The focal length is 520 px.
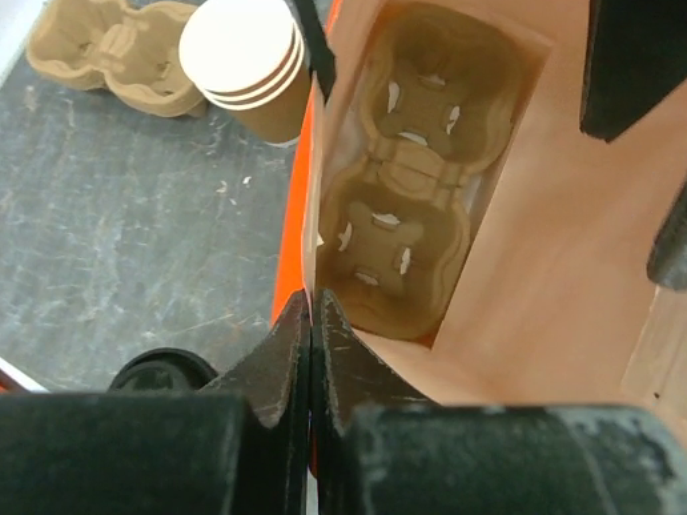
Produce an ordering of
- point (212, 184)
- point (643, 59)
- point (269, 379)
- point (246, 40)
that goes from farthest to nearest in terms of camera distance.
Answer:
point (212, 184)
point (246, 40)
point (643, 59)
point (269, 379)

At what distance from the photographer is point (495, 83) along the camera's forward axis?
0.334 m

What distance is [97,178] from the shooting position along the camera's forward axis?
0.508 metres

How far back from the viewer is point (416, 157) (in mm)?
336

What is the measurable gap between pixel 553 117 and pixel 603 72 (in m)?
0.170

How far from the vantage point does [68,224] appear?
0.501 metres

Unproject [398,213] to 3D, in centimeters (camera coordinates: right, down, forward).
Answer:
(3.5, -2.9, 34.0)

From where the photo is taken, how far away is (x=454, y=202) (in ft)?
1.096

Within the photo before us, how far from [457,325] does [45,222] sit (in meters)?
0.420

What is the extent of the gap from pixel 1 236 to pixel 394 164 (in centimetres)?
42.5

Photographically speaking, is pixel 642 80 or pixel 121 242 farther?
pixel 121 242

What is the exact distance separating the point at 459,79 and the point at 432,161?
0.058m

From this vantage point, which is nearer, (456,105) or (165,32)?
(456,105)

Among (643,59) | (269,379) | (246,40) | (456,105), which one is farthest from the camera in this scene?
(246,40)

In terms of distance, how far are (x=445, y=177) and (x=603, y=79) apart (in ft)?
0.602

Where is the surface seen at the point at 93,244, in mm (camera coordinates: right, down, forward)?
(-239, -13, 488)

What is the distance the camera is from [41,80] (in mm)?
562

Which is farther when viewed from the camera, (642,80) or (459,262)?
(459,262)

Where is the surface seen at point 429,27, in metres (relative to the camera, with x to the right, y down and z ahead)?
(0.054, -0.145, 0.324)

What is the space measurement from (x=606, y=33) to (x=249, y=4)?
11.77 inches

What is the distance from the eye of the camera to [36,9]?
601 millimetres

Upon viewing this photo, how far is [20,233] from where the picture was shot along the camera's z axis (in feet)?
1.677

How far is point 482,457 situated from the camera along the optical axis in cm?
3.2
